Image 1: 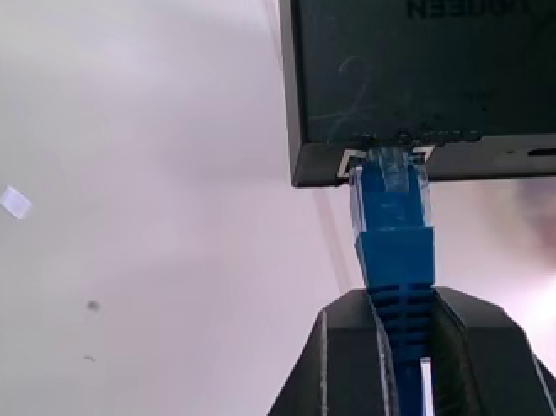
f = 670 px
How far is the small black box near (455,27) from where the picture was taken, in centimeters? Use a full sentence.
The camera is separated from the small black box near (455,27) by 10.2 cm.

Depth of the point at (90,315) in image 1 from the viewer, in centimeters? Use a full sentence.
Relative to the camera, the point at (90,315) in image 1 sits at a depth of 14.2 cm.

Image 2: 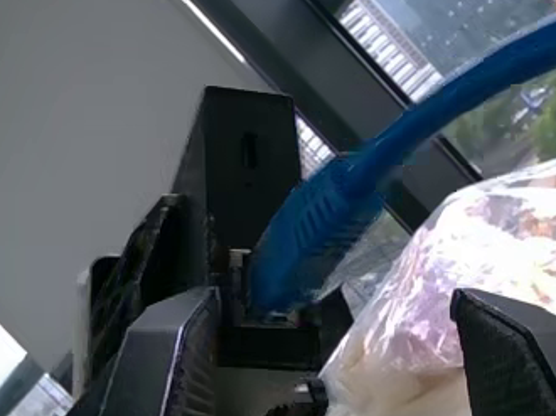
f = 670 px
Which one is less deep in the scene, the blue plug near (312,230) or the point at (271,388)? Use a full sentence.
Between the blue plug near (312,230) and the point at (271,388), the one more in the foreground is the blue plug near (312,230).

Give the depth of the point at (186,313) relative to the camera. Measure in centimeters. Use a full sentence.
The distance from the camera to the point at (186,313) is 9.0 cm.

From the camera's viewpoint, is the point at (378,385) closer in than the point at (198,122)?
No

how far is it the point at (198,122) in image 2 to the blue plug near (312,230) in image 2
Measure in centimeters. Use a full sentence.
The point at (198,122) in image 2 and the blue plug near (312,230) in image 2 sit about 6.1 cm from each other.

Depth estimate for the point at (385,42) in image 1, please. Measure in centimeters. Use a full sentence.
The estimated depth of the point at (385,42) in image 1 from the camera is 10.0 cm.

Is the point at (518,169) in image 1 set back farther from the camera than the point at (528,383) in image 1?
Yes

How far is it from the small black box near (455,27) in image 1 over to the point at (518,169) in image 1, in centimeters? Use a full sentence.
distance from the small black box near (455,27) in image 1 to the point at (518,169) in image 1 is roughly 2.7 cm

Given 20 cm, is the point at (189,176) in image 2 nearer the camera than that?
Yes

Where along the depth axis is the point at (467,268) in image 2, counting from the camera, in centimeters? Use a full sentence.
Along the camera's viewing axis, the point at (467,268) in image 2 is 52.4 cm out.

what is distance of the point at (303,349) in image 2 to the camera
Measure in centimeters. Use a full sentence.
The point at (303,349) in image 2 has a depth from the camera of 10.8 cm.

